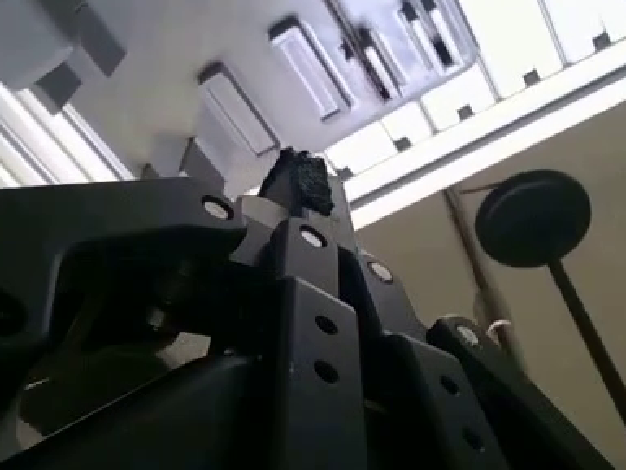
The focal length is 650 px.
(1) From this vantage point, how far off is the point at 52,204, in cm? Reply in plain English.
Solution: From the viewpoint of this photo, the point at 52,204 is 8.8 centimetres away.
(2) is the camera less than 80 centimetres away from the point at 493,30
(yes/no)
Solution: yes
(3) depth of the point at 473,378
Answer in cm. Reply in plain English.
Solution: The depth of the point at 473,378 is 10.8 centimetres.
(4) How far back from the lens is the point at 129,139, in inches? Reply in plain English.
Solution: The estimated depth of the point at 129,139 from the camera is 14.6 inches.
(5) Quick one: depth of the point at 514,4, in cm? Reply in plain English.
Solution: The estimated depth of the point at 514,4 from the camera is 33.5 centimetres.
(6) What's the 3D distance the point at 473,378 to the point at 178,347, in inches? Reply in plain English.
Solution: Measured point to point, the point at 473,378 and the point at 178,347 are 1.9 inches apart.
